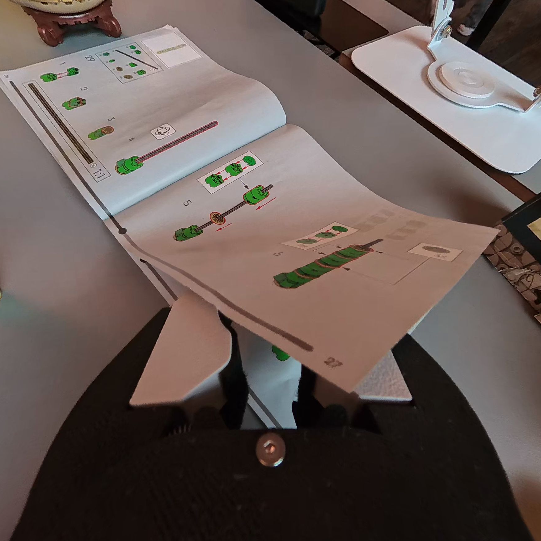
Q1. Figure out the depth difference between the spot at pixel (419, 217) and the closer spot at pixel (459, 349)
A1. 3 cm

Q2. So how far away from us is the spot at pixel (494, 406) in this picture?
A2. 14 cm

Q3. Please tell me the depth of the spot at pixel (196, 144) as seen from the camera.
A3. 20 cm

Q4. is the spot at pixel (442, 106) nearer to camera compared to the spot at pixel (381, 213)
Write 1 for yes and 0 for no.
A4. 0

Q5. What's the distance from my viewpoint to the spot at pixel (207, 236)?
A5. 17 cm

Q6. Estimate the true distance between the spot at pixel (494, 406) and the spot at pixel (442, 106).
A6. 28 cm

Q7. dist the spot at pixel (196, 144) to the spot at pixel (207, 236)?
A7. 8 cm

